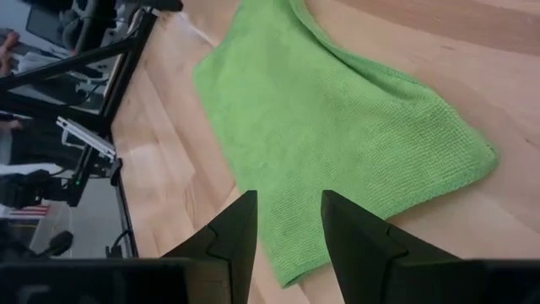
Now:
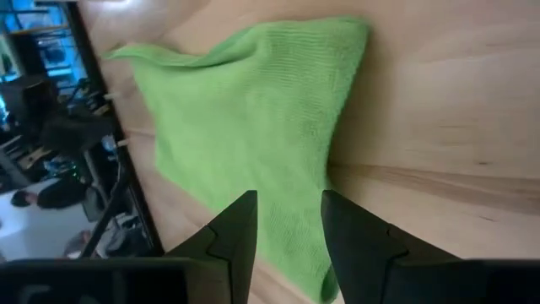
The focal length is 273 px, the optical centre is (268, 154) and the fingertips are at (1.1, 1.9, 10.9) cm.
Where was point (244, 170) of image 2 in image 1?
[291, 148]
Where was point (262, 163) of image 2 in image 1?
[316, 162]
